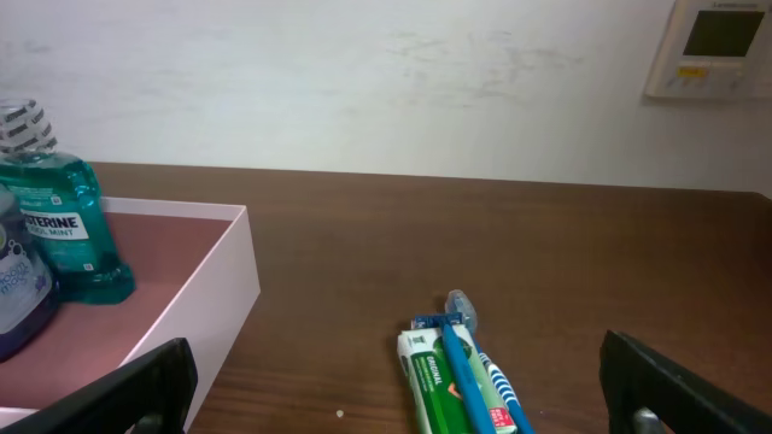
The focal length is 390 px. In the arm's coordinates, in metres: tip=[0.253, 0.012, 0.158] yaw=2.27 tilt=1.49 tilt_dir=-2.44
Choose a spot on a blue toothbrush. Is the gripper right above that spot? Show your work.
Blue toothbrush: at (427, 321)
Where the gripper would land: below the picture
Gap right in the picture ~ 0.039 m
Gap up in the picture ~ 0.163 m
Picture right, in the arm's axes = (cos(yaw), sin(yaw)) = (cos(2.27), sin(2.27)) = (-0.644, 0.765)
Picture up, in the arm's axes = (-sin(yaw), cos(yaw)) = (-0.765, -0.644)
Move = gap right * picture right + gap up * picture up = 0.039 * (-0.644, 0.765) + 0.163 * (-0.765, -0.644) = (-0.150, -0.075) m
New position = tip + move = (0.253, 0.012) + (-0.150, -0.075) = (0.103, -0.063) m
Length of the move = sqrt((-0.150)**2 + (-0.075)**2) = 0.168 m
Lined up (within 0.02 m)? 0.168 >= 0.02, so no
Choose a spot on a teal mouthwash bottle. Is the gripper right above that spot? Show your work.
Teal mouthwash bottle: at (46, 175)
Where the gripper would land: below the picture
Gap right in the picture ~ -0.245 m
Gap up in the picture ~ 0.192 m
Picture right, in the arm's axes = (cos(yaw), sin(yaw)) = (cos(2.27), sin(2.27)) = (-0.644, 0.765)
Picture up, in the arm's axes = (-sin(yaw), cos(yaw)) = (-0.765, -0.644)
Move = gap right * picture right + gap up * picture up = -0.245 * (-0.644, 0.765) + 0.192 * (-0.765, -0.644) = (0.011, -0.311) m
New position = tip + move = (0.253, 0.012) + (0.011, -0.311) = (0.264, -0.299) m
Length of the move = sqrt(0.011**2 + (-0.311)**2) = 0.311 m
Lined up (within 0.02 m)? 0.311 >= 0.02, so no
